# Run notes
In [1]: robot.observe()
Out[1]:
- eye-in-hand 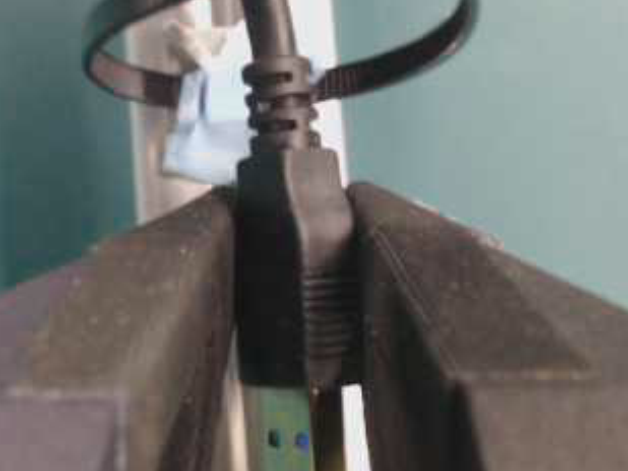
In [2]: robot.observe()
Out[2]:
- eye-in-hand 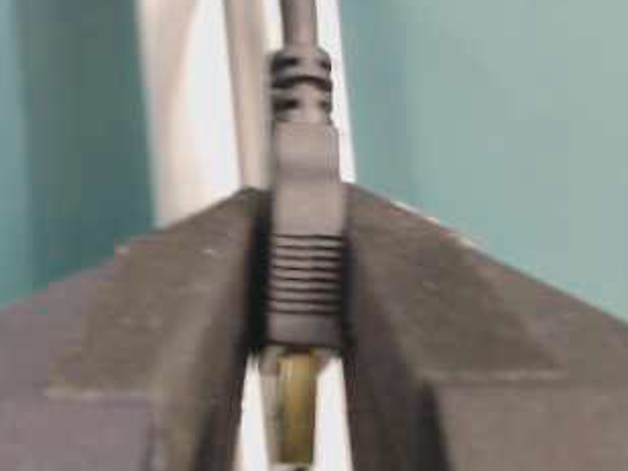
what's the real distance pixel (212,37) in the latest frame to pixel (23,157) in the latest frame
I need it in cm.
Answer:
4.3
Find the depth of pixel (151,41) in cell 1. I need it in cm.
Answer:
18.3
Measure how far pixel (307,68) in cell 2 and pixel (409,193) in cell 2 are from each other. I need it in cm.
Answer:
7.3
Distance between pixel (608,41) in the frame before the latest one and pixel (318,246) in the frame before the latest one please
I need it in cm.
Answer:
9.6
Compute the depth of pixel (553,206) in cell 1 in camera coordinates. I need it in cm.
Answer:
21.5
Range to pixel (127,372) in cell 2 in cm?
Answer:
8.7
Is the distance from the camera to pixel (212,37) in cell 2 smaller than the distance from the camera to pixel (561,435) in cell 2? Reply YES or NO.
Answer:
NO
